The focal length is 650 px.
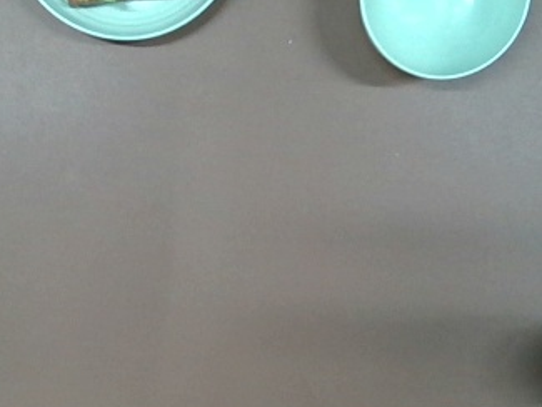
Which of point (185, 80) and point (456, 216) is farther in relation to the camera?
point (456, 216)

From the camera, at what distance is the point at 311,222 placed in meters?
0.603

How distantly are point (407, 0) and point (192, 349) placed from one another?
36.5 cm

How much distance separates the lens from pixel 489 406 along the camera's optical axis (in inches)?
25.18

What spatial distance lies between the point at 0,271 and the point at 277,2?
0.350 m

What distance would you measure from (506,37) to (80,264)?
16.22 inches

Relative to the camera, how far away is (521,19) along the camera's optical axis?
0.550 meters

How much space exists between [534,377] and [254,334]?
27.3 cm

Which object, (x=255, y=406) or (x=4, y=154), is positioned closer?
(x=4, y=154)

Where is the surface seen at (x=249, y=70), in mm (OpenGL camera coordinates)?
(-21, 117, -584)

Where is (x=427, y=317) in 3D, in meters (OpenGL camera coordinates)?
(0.146, -0.108, -0.624)

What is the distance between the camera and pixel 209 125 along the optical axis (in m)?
0.585

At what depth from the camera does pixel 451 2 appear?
0.585 m

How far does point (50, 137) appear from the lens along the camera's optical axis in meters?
0.571

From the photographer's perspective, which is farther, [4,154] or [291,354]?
[291,354]

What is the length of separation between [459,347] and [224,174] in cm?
27.8

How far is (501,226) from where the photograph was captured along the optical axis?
622mm

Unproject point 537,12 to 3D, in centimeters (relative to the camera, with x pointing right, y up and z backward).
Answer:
(23.0, 16.6, -60.6)

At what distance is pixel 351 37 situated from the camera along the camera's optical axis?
1.939 ft

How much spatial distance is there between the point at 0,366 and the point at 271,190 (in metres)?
0.307

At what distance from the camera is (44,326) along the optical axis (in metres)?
0.586
